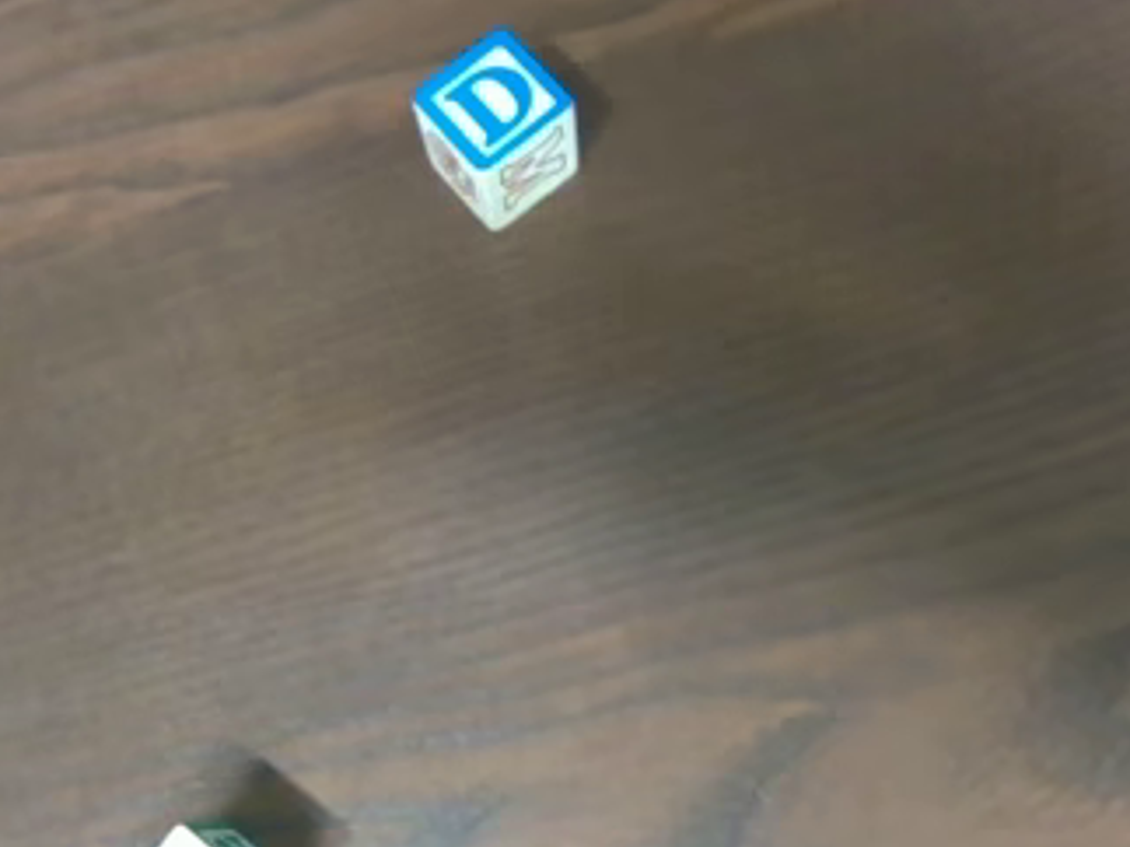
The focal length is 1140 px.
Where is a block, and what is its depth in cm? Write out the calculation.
Position in the image: (495, 110)
Endpoints: (449, 68), (552, 191)
Span in the image = sqrt((552 - 449)**2 + (191 - 68)**2) = 160 px
Real span ~ 4.0 cm
Distance = focal length * real span / span in the image = 1140 * 4.0 / 160 = 28.5 cm
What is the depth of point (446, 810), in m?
0.272
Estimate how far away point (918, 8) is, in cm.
30.0
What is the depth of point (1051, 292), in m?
0.280
